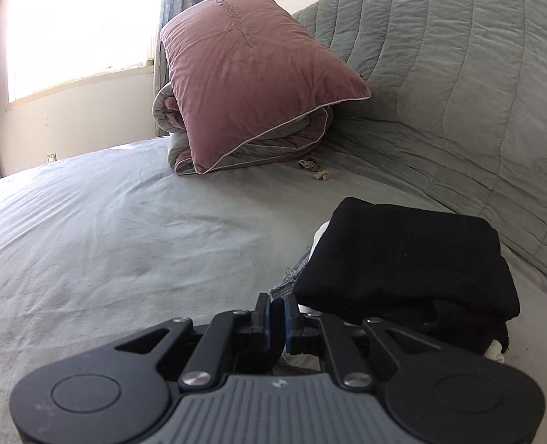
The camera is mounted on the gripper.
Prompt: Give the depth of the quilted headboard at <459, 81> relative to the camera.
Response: 42.0 centimeters

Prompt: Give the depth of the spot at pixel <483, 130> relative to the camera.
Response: 38.5 centimeters

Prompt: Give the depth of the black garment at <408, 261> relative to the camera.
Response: 18.7 centimeters

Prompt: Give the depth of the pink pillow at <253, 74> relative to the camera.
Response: 49.7 centimeters

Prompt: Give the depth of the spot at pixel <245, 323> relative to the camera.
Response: 9.6 centimeters

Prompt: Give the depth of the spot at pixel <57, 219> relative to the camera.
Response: 48.2 centimeters

